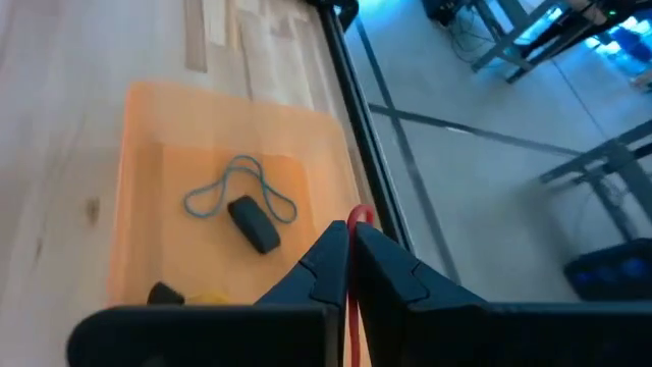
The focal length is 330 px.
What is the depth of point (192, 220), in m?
0.279
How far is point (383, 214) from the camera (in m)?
0.380
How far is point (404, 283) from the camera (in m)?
0.066
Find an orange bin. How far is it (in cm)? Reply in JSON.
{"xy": [194, 126], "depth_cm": 29.6}
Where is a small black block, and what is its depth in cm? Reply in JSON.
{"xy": [252, 220], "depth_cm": 28.4}
